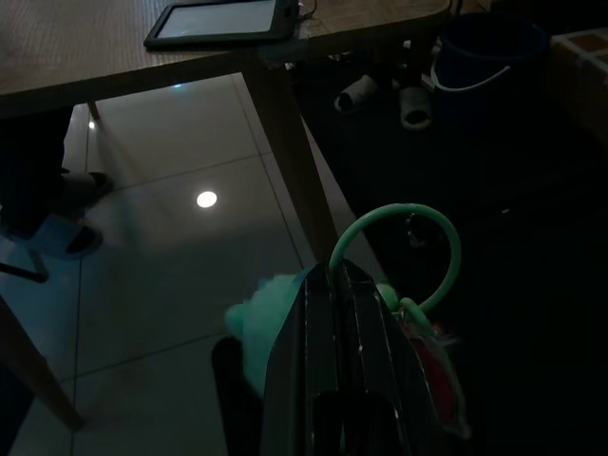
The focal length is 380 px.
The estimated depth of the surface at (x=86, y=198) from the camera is 46.1 inches.
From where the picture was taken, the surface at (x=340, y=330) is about 3.2 inches away.
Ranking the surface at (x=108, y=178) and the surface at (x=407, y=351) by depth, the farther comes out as the surface at (x=108, y=178).
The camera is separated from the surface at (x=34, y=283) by 39.9 inches.
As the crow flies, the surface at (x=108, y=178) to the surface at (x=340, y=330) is 52.5 inches.
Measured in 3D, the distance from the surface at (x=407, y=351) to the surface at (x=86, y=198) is 51.3 inches.
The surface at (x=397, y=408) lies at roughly 2.5 inches from the camera.
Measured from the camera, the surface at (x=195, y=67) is 10.0 inches away.
